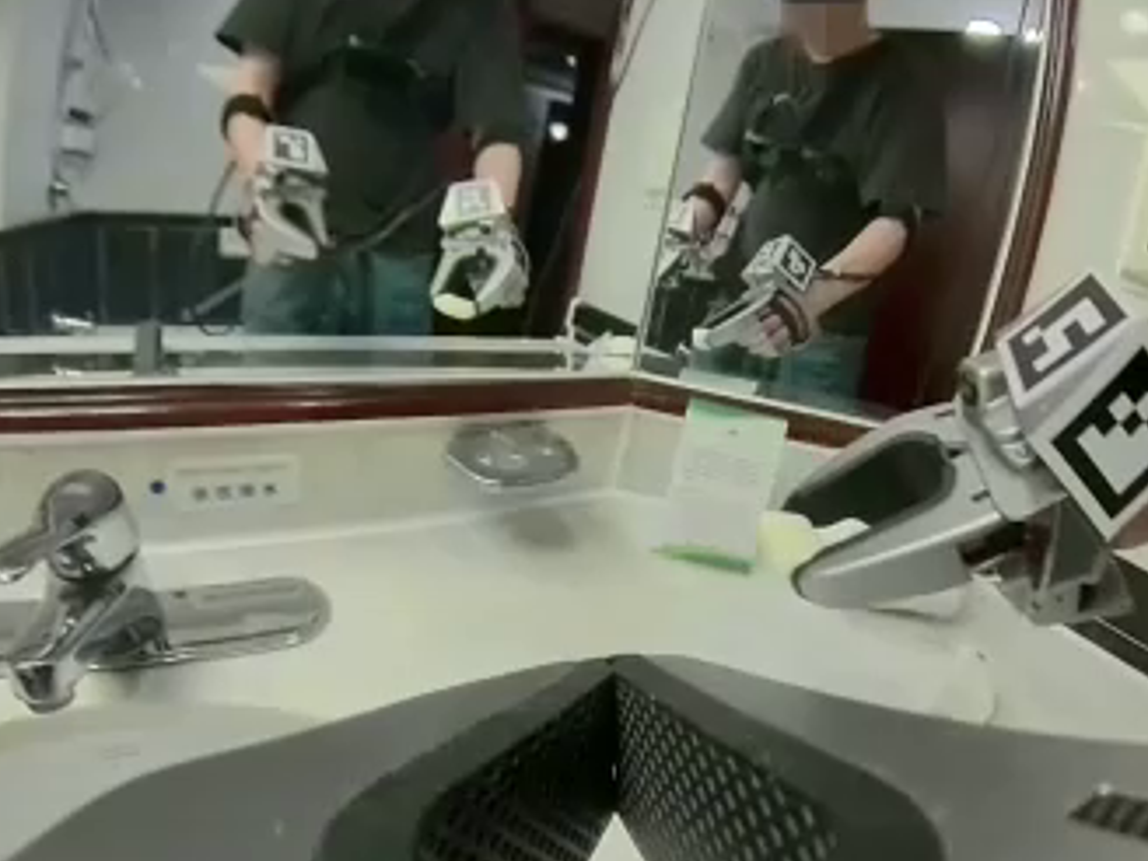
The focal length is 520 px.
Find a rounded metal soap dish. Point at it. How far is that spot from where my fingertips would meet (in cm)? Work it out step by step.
Where the fingertips would meet: at (638, 632), depth ≈ 11.0 cm
Rounded metal soap dish: at (512, 456), depth ≈ 42.6 cm
Ahead = object depth - fingertip depth = 42.6 - 11.0 = 31.6 cm
Right of the fingertips ≈ -8.2 cm
Down from the fingertips ≈ 0.1 cm
Straight-line distance = √(ahead² + right² + down²) = √(31.6² + (-8.2)² + 0.1²) = 32.6 cm
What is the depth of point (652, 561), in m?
0.46
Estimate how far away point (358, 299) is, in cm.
95.0
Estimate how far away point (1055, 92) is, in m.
0.39
